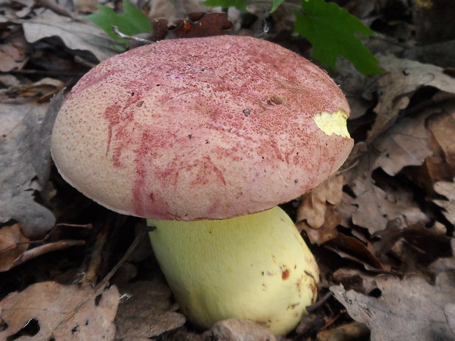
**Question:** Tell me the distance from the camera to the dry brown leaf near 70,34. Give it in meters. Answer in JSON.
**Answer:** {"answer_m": 0.299}

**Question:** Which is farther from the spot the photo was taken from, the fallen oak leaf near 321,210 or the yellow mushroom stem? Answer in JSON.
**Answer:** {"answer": "fallen oak leaf"}

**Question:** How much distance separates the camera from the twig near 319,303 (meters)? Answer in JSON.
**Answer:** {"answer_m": 0.214}

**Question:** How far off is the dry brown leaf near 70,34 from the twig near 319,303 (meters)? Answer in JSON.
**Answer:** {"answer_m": 0.198}

